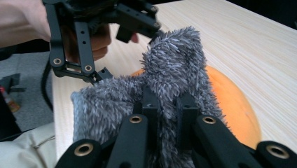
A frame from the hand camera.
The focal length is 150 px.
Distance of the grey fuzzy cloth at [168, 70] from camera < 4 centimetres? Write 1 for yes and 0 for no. 0
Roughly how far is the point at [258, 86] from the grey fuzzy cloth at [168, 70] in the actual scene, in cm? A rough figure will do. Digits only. 25
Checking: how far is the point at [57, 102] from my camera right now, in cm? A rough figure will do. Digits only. 24
